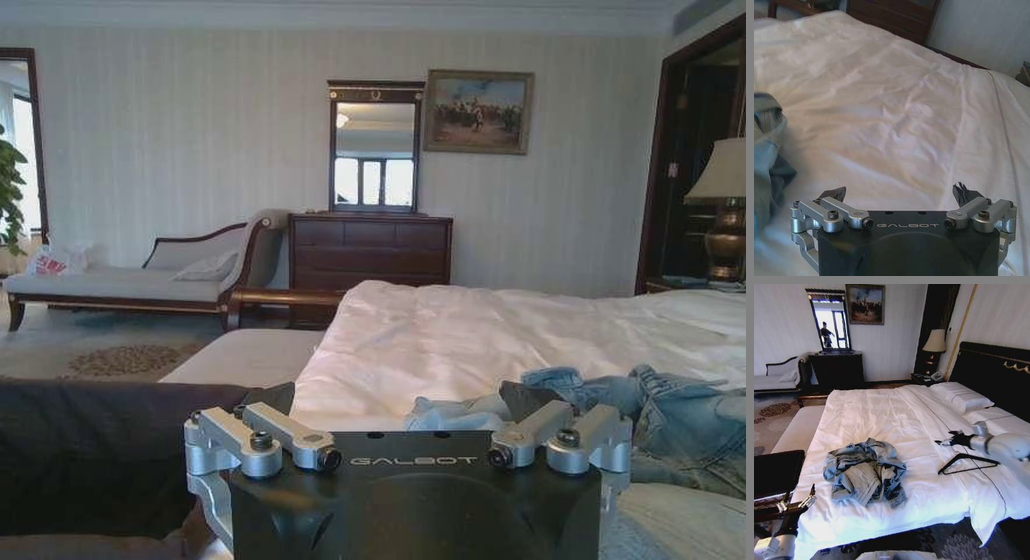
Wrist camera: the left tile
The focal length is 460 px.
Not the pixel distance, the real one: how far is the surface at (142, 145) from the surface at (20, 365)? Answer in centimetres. 193.8
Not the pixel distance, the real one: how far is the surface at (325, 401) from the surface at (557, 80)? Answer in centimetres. 364.1
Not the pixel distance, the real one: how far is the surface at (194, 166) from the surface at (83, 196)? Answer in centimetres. 97.6
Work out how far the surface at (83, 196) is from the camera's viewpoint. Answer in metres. 3.745
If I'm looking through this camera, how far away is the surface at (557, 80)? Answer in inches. 138.0
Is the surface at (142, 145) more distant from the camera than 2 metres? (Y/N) Y
